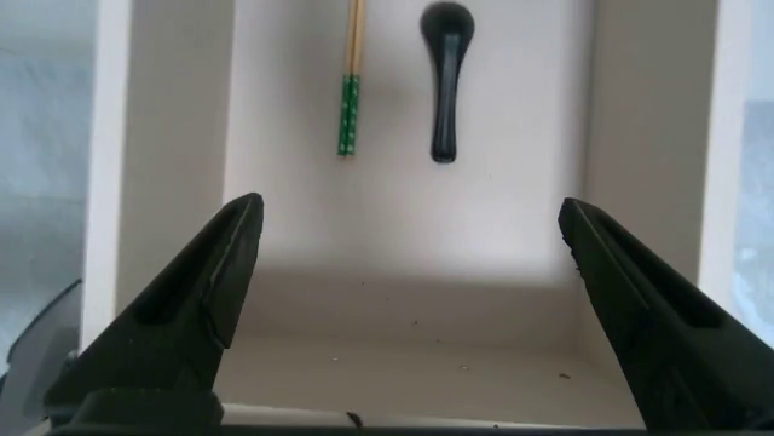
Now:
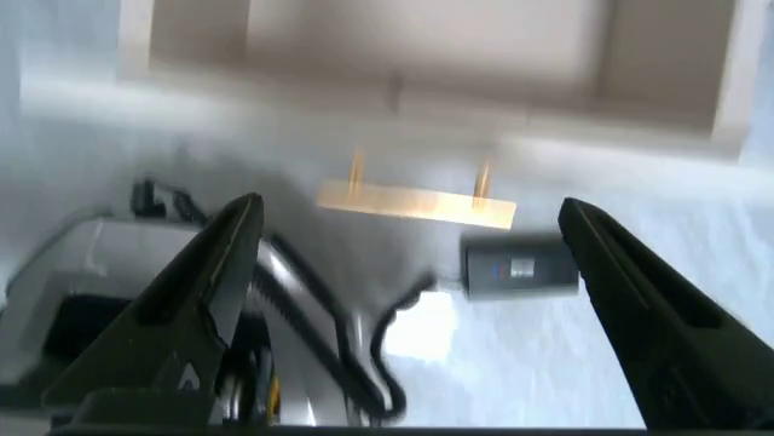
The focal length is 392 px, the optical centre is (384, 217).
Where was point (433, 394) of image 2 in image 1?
out of view
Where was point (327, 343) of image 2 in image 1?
out of view
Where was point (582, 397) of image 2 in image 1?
out of view
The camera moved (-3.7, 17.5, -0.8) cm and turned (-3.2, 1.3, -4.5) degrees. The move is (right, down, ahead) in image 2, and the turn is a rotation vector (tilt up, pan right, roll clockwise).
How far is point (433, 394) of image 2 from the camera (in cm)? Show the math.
Match in image 1: out of view, so can't triangulate
Depth: about 77.6 cm
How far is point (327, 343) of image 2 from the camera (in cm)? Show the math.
Match in image 1: out of view, so can't triangulate
Depth: about 48.7 cm
